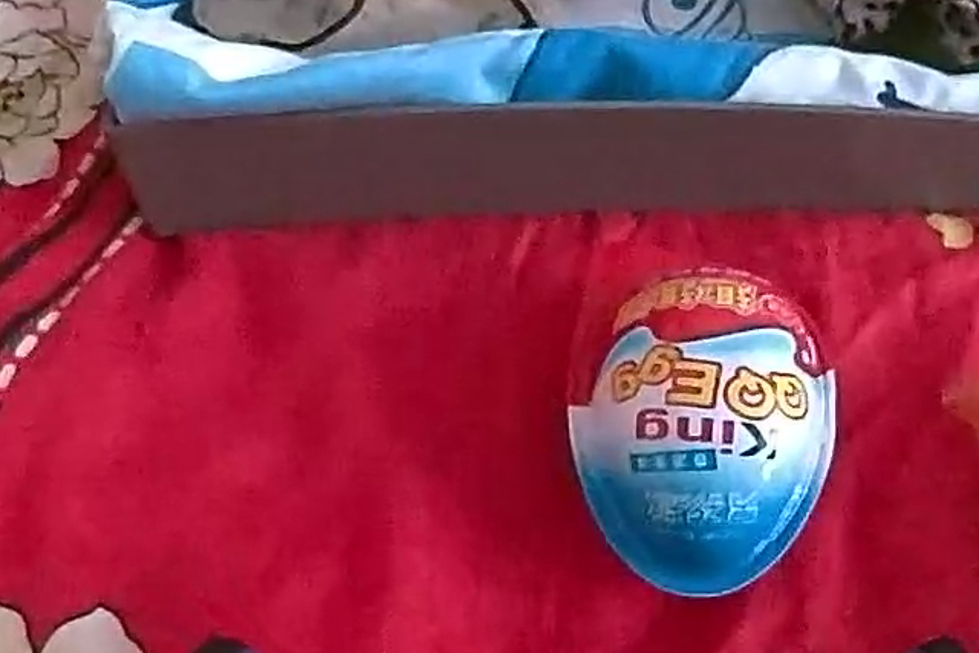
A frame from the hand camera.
Grasp planning: width of the plastic toy egg in cm?
=> 5.0
